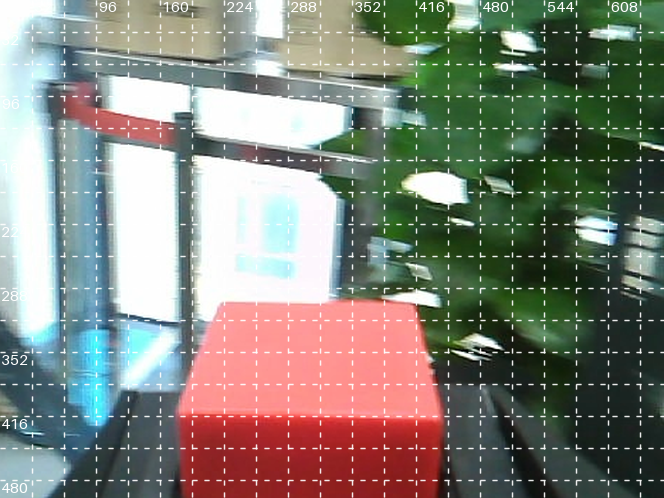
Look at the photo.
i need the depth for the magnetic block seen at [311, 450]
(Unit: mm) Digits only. 84
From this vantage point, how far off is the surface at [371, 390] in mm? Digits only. 87
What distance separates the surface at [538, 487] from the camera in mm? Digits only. 87
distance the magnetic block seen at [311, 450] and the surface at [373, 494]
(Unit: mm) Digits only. 10
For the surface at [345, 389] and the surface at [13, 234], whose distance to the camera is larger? surface at [13, 234]
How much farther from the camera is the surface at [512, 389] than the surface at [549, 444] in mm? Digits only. 1054
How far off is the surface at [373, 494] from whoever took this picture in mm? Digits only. 87
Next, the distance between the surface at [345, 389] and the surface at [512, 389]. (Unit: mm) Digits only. 1119
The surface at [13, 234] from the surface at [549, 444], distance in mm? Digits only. 2027
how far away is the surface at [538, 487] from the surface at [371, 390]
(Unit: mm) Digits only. 23
